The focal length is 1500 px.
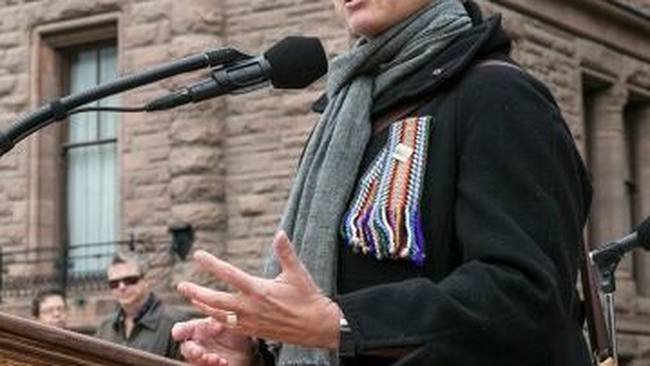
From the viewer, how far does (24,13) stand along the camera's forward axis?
1994 cm

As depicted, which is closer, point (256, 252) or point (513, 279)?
point (513, 279)

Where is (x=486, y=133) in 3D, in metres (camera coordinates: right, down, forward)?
(0.26, -0.08, 2.43)

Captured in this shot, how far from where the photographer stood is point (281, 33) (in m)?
17.9

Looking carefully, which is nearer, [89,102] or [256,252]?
[89,102]

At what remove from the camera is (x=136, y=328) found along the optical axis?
9.72 metres

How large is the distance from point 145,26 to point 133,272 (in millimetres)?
9308

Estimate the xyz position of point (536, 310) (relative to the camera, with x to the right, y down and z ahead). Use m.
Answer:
(0.33, 0.20, 2.29)

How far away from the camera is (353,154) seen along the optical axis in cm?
256

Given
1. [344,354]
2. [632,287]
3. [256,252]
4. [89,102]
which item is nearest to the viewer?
[344,354]

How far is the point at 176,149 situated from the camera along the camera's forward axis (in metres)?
17.9

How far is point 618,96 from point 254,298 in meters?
20.1

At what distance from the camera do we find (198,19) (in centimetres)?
1803

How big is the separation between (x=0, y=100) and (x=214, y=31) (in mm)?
3602

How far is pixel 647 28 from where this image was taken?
22357 millimetres

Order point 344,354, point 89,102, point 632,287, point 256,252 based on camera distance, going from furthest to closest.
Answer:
1. point 632,287
2. point 256,252
3. point 89,102
4. point 344,354

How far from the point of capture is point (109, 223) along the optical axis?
64.1 ft

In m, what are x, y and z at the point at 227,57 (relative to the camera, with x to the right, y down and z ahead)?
(-0.23, -0.30, 3.63)

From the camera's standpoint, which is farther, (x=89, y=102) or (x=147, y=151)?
(x=147, y=151)

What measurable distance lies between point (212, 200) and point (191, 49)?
1.84 metres

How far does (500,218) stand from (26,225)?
698 inches

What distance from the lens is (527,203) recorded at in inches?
93.8

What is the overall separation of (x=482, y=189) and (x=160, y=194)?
16.0 m
